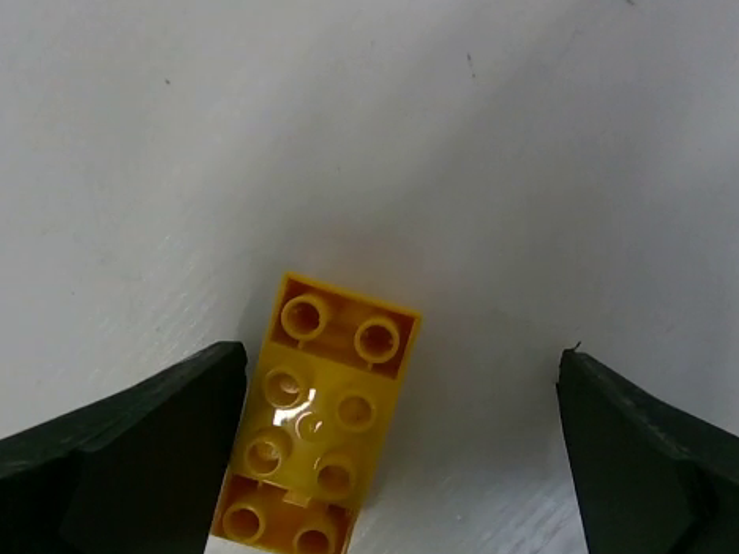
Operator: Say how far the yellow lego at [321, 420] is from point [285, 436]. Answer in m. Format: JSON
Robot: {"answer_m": 0.009}
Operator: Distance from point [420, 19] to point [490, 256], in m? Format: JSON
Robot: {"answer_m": 0.057}
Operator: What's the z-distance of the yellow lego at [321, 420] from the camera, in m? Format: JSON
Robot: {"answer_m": 0.136}
